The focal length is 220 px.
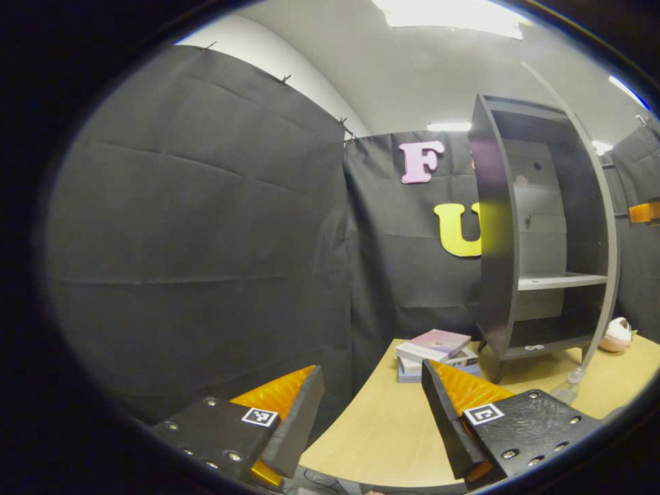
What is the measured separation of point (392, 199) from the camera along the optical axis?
120.8cm

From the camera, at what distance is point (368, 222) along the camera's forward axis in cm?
121.8

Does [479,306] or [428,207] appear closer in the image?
[479,306]

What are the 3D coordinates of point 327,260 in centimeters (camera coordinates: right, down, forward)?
(-1.3, 7.2, 109.2)

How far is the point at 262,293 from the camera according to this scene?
746 mm

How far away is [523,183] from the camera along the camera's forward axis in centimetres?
56.5

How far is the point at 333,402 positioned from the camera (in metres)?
0.936

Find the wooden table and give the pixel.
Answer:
(381, 433)

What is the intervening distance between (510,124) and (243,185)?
0.993 metres

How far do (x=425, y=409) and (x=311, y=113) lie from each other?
5.023ft

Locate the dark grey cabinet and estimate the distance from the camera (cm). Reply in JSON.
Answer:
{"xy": [498, 275], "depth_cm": 48.0}

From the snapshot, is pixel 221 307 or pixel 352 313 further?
pixel 352 313

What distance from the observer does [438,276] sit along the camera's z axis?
100.8cm

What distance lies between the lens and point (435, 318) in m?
0.979

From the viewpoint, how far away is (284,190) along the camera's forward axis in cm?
88.2

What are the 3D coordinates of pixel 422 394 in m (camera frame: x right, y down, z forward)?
(0.229, 0.458, 0.430)

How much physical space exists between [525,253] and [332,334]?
97.6 cm

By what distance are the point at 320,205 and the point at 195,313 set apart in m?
0.809

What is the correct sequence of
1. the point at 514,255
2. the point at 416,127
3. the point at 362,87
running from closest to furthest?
the point at 514,255 → the point at 362,87 → the point at 416,127
